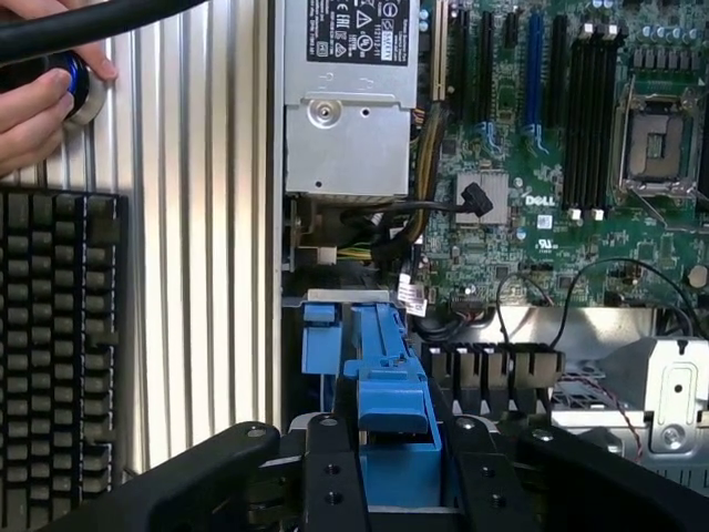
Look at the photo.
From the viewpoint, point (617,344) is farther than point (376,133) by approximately 19.1 cm.
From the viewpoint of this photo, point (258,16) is 37.3 cm away.
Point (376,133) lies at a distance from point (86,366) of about 31.0 cm.
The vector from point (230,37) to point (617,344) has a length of 45.1 cm.
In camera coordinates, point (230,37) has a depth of 37.4 cm.
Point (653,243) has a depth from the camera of 39.2 cm.
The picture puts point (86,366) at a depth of 36.0 cm.
